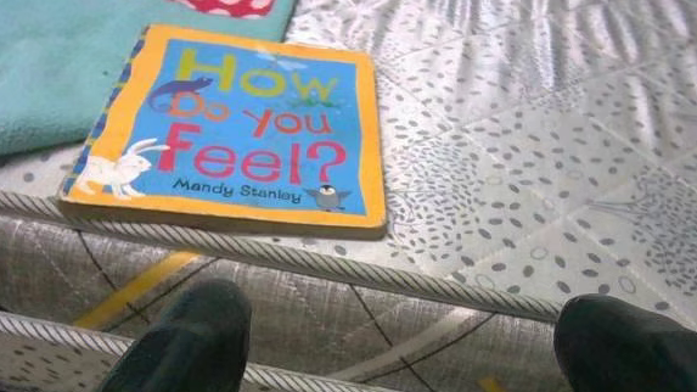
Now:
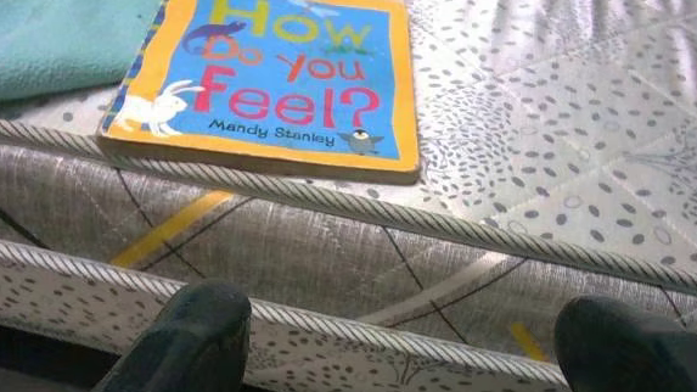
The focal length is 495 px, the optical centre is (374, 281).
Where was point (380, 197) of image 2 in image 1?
[347, 254]
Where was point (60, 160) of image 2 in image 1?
[18, 223]
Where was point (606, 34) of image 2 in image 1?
[567, 83]
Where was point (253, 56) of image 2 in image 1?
[219, 112]
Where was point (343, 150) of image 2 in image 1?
[310, 207]
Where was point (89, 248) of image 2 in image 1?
[50, 311]
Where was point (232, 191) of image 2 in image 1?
[197, 252]
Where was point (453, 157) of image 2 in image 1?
[420, 210]
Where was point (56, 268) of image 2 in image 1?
[15, 330]
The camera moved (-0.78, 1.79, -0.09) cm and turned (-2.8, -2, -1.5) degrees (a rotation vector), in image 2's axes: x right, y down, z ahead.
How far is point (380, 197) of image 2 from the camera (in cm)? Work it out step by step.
Same point in image 1: (347, 254)
Lens distortion: small
With the camera's turn undone = (347, 254) rotated by (2.8, 2, 1.5) degrees = (365, 229)
Shift in y = 229 − 197 = 32 px
Pixels from centre = 229 − 281 = -52 px
Depth = (focal length × move down − pixels from centre × move ahead) / shift = (495 × 1.79 − (-52) × (-0.09)) / 32 = (886.05 − 4.68) / 32 = 881.37 / 32 = 27.5 cm
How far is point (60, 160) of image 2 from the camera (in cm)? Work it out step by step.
Same point in image 1: (18, 223)
Lens distortion: small
With the camera's turn undone = (18, 223) rotated by (2.8, 2, 1.5) degrees = (43, 191)
Shift in y = 191 − 160 = 31 px
Pixels from centre = 191 − 281 = -90 px
Depth = (focal length × move down − pixels from centre × move ahead) / shift = (495 × 1.79 − (-90) × (-0.09)) / 31 = (886.05 − 8.1) / 31 = 877.95 / 31 = 28.3 cm
